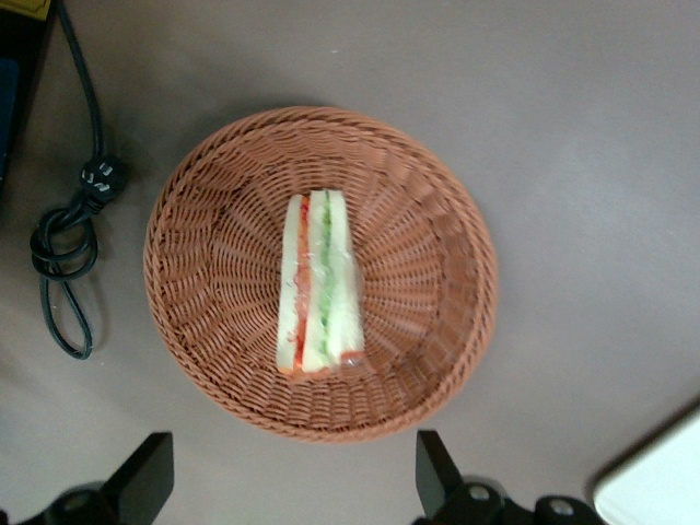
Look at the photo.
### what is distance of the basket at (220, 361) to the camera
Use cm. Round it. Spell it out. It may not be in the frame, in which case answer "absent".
forty centimetres

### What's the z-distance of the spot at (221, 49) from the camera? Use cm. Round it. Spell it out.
thirty-five centimetres

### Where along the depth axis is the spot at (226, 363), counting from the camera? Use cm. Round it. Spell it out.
forty-one centimetres

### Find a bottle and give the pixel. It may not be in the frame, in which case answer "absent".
absent

